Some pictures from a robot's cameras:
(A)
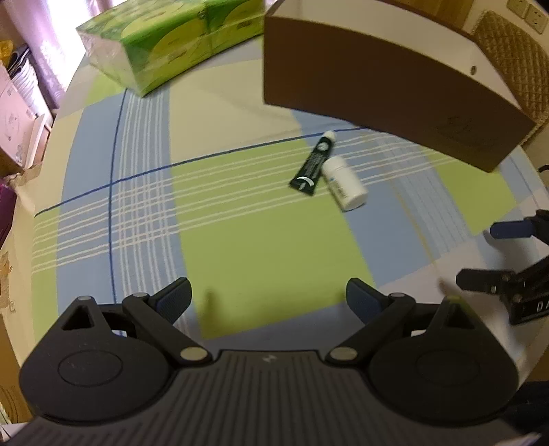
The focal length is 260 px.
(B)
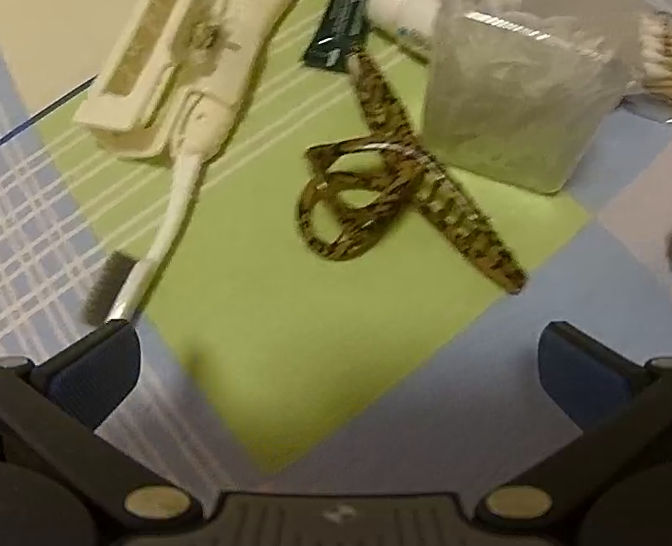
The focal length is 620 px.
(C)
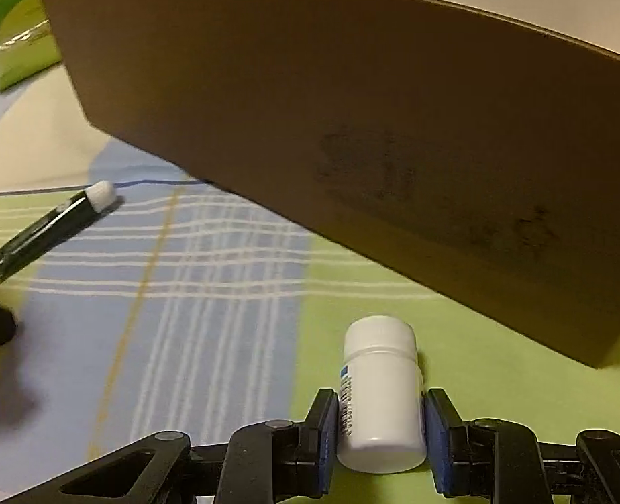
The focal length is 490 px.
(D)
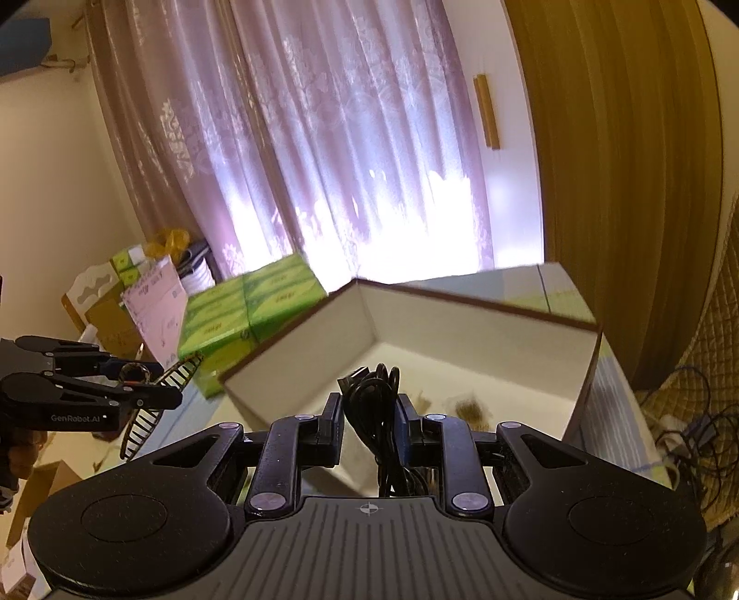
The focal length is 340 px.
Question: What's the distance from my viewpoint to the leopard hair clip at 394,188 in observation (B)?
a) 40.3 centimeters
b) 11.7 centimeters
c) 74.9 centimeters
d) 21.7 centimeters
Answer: d) 21.7 centimeters

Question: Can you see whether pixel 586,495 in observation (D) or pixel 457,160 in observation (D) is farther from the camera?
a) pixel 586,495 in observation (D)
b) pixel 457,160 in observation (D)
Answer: b) pixel 457,160 in observation (D)

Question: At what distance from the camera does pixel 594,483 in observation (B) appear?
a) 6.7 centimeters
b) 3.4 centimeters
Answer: a) 6.7 centimeters

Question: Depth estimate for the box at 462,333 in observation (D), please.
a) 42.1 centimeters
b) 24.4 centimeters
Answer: a) 42.1 centimeters

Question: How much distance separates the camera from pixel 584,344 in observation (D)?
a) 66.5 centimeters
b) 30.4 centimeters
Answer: b) 30.4 centimeters

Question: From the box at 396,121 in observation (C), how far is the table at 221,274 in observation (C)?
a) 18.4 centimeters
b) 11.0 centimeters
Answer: b) 11.0 centimeters

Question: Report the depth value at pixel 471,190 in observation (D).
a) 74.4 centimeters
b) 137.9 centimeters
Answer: b) 137.9 centimeters

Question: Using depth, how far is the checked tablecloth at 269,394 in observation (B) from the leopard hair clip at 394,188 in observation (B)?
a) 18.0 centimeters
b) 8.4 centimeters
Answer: b) 8.4 centimeters

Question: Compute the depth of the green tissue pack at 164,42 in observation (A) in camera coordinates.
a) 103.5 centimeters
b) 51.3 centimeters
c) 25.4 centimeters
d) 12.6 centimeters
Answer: c) 25.4 centimeters

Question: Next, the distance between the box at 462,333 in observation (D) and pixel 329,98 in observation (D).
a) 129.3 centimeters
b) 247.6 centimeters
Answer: a) 129.3 centimeters

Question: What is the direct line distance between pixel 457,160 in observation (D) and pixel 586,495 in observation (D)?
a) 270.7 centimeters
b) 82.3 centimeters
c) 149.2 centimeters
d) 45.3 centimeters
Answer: c) 149.2 centimeters

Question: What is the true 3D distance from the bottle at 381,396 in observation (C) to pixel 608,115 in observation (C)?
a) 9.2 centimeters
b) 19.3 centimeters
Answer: a) 9.2 centimeters

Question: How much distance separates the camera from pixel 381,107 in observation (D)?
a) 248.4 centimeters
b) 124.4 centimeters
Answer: b) 124.4 centimeters

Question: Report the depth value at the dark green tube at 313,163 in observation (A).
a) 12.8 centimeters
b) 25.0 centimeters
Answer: b) 25.0 centimeters

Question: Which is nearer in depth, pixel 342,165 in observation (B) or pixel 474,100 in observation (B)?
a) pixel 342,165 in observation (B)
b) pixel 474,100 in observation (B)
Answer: b) pixel 474,100 in observation (B)

